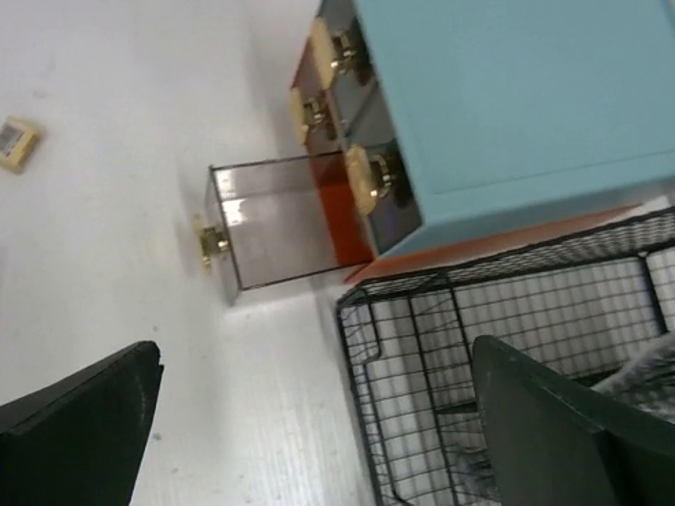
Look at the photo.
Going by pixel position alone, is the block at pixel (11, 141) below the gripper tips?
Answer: no
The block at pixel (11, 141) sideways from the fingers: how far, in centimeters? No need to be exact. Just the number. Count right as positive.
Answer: -21
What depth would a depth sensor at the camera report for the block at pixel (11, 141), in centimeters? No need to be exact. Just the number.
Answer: 35
